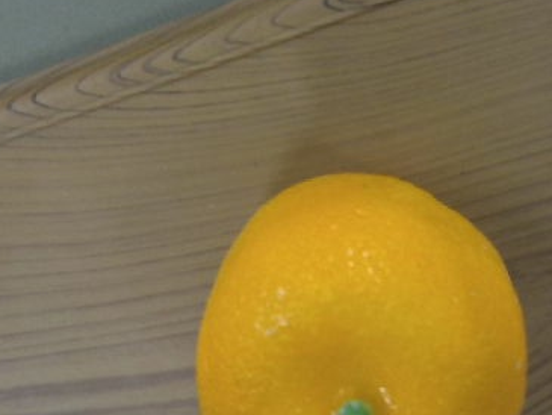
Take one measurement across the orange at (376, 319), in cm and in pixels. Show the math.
Real span ≈ 6.7 cm
Opposite edges: (203, 319), (522, 319)
Apparent span = 522 − 203 = 319 px
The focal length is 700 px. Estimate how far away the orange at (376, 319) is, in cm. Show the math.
Depth = focal length × real span / apparent span = 700 × 6.7 / 319 = 14.7 cm
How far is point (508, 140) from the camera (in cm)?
18.4
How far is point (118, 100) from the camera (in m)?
0.184
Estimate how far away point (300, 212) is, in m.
0.148
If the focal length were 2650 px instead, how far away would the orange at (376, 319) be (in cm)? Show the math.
Depth = focal length × real span / apparent span = 2650 × 6.7 / 319 = 55.7 cm
